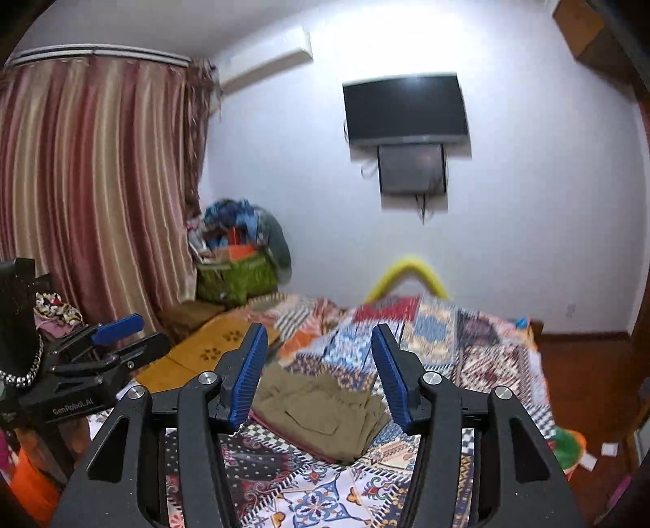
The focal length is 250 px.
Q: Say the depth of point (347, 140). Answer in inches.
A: roughly 57.9in
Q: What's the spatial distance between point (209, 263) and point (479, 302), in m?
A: roughly 1.885m
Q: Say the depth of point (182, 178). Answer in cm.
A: roughly 174.5cm
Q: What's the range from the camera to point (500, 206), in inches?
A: roughly 46.4in
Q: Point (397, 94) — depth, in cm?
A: roughly 118.0cm
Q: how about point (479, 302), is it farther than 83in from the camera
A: no
